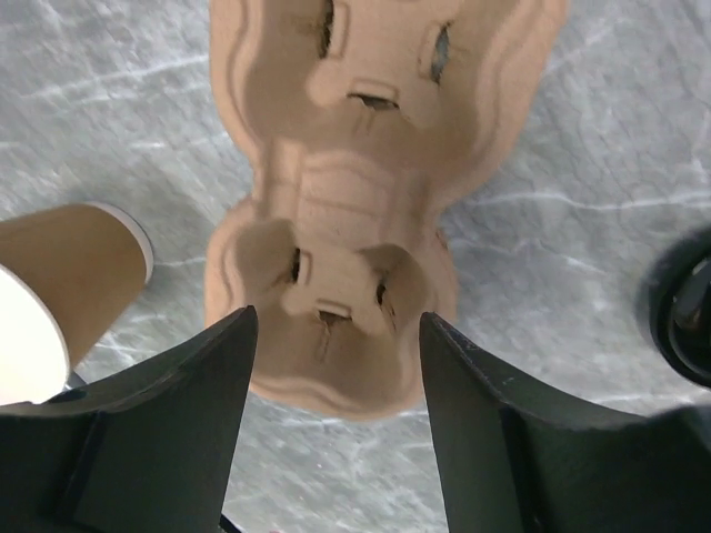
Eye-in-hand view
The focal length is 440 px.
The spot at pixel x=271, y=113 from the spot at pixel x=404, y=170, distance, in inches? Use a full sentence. The spot at pixel x=404, y=170 lies at a distance from the spot at pixel x=271, y=113 of about 2.1 in.
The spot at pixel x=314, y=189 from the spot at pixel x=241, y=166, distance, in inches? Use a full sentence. The spot at pixel x=241, y=166 lies at a distance from the spot at pixel x=314, y=189 of about 3.5 in.
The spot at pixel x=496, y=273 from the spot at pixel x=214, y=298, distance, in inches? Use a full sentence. The spot at pixel x=214, y=298 lies at a distance from the spot at pixel x=496, y=273 of about 5.7 in.
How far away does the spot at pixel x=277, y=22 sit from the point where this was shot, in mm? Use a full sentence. Along the camera's viewing axis, the spot at pixel x=277, y=22 is 142 mm out.
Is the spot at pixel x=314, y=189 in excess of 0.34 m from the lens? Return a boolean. False
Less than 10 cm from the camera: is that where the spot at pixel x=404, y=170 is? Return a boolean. False
